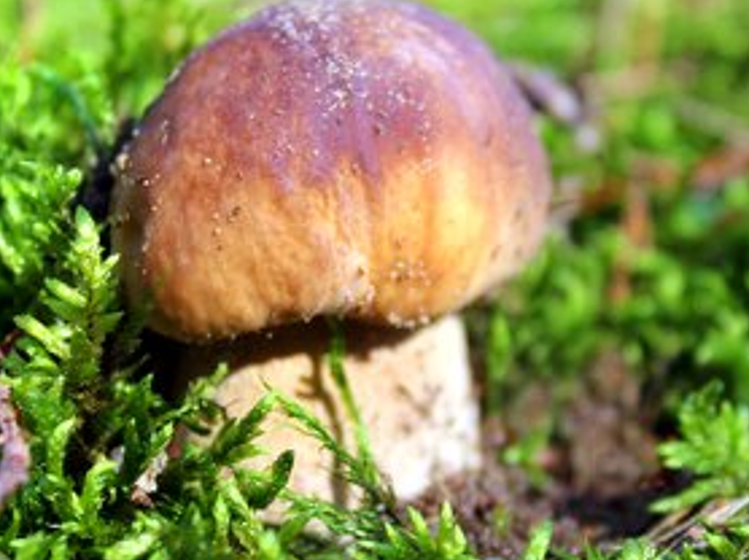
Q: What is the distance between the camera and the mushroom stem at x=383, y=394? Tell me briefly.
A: Around 22.9 centimeters.
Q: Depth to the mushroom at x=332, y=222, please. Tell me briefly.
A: Somewhere near 20.2 centimeters.
